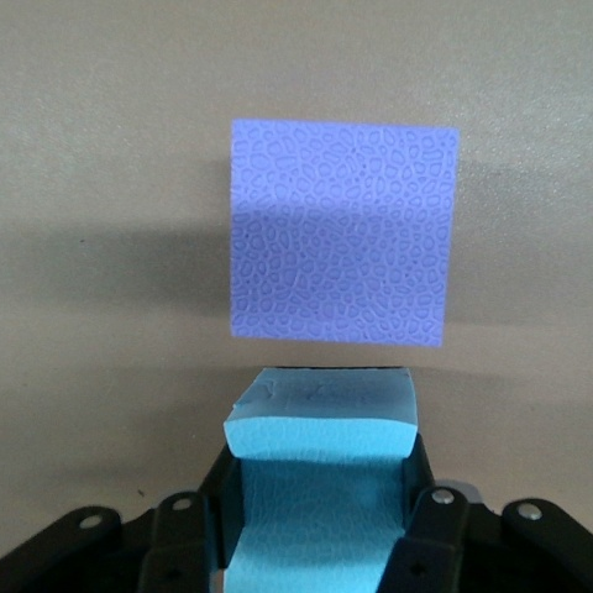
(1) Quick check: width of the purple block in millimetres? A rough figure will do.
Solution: About 61 mm.
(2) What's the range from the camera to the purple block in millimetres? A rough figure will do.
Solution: About 132 mm.
